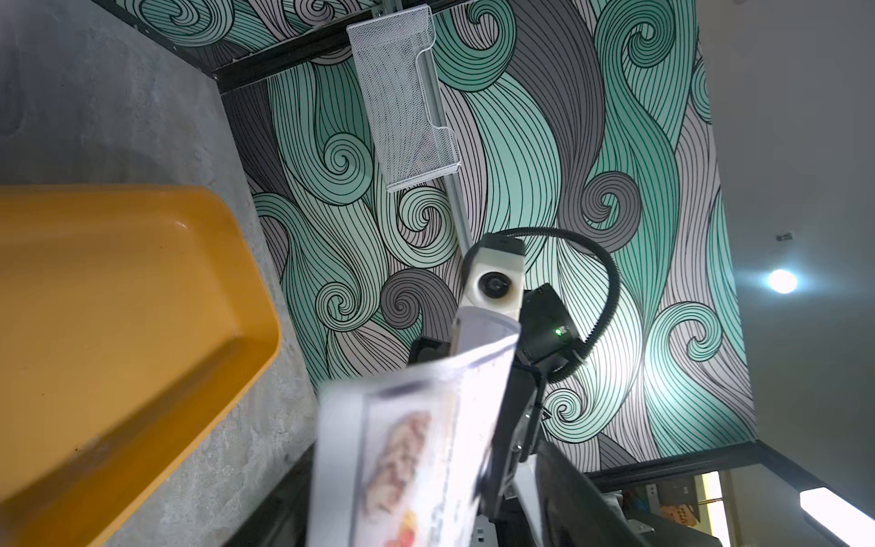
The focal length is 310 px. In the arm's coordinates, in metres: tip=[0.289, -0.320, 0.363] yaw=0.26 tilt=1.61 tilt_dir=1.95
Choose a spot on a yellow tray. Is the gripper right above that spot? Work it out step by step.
Yellow tray: at (119, 307)
Spot straight below the gripper: left of the image
Offset right in the image ≈ -0.049 m (as if seen from straight overhead; perspective puts the point's pixel right of the landing spot)
Offset up in the image ≈ 0.242 m
Image right, in the arm's axes = (cos(yaw), sin(yaw)) = (cos(0.26), sin(0.26)) = (0.966, 0.257)
Image up, in the arm's axes = (-sin(yaw), cos(yaw)) = (-0.257, 0.966)
Move = offset right · image right + offset up · image up = -0.049 · (0.966, 0.257) + 0.242 · (-0.257, 0.966) = (-0.110, 0.221) m
Target = tip + move = (0.289, -0.320) + (-0.110, 0.221) = (0.179, -0.099) m
Distance to move = √((-0.110)² + 0.221²) = 0.247 m
Lined up (within 0.02 m)? 0.247 ≥ 0.02, so no
